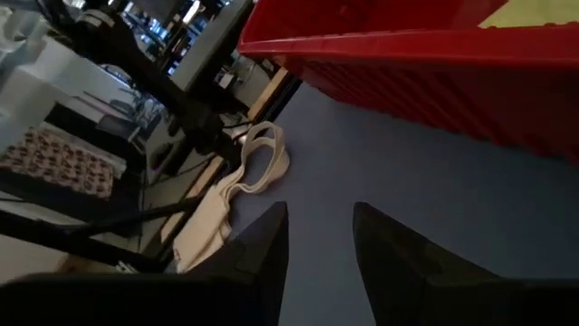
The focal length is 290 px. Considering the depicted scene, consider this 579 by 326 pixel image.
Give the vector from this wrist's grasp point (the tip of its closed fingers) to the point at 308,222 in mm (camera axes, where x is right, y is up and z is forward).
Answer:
(15, -70, 346)

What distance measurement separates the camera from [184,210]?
718 mm

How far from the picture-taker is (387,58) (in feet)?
0.61

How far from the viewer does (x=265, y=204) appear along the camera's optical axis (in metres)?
0.56

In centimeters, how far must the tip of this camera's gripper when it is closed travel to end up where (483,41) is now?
11.4

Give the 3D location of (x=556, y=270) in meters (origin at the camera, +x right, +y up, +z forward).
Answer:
(0.213, -0.084, 0.232)

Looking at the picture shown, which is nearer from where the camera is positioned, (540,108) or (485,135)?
(540,108)

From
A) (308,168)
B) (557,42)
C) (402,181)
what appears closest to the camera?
(557,42)

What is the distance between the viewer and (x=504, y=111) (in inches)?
8.47

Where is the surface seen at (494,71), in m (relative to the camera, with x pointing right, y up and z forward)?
(0.095, 0.043, 0.135)

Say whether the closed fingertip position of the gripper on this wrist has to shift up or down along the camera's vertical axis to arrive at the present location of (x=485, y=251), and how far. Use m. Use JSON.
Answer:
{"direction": "down", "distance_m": 0.062}

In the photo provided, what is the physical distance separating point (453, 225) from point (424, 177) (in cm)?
6.9

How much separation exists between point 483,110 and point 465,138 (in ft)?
0.38

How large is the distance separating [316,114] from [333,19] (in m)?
0.18

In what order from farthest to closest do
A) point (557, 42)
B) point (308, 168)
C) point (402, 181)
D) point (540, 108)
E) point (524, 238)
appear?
point (308, 168)
point (402, 181)
point (524, 238)
point (540, 108)
point (557, 42)

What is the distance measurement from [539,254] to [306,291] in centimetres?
25.9

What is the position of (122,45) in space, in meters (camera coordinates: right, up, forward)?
(-0.297, 0.210, 0.510)

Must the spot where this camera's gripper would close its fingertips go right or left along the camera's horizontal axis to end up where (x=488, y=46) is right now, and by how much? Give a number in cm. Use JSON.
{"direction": "right", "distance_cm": 8.0}

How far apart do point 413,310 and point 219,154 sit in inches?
26.92

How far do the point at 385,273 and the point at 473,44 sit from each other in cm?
12.4

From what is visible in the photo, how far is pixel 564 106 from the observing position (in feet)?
0.55

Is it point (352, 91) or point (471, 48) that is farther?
point (352, 91)

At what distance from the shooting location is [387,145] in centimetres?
41.6

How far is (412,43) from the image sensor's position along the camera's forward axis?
0.565ft

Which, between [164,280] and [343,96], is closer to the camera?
[164,280]

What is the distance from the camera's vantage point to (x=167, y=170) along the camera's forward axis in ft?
3.39

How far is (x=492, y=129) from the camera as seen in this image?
271 millimetres
